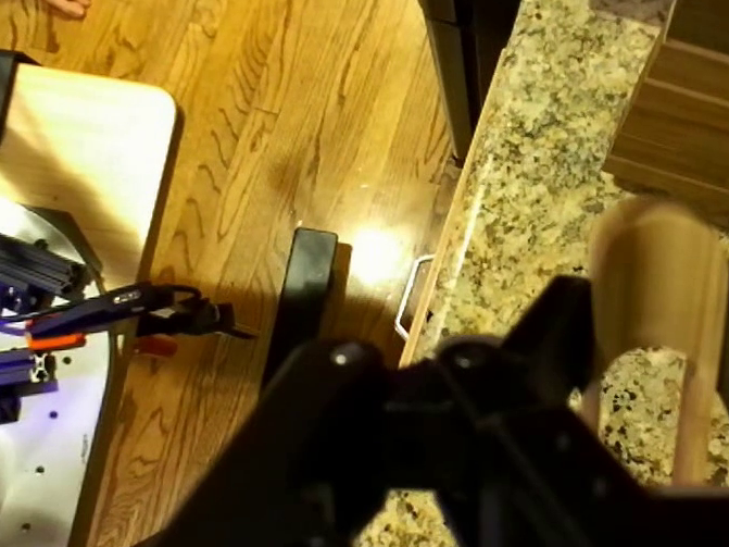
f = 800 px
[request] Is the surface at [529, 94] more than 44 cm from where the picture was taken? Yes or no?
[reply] yes
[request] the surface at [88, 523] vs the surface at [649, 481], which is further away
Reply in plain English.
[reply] The surface at [88, 523] sits farther back.
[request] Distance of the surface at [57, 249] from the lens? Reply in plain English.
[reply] It's 64.5 cm away.
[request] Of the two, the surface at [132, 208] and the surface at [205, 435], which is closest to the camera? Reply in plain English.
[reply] That's the surface at [132, 208].
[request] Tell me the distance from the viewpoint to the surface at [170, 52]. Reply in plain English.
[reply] 171.9 cm.
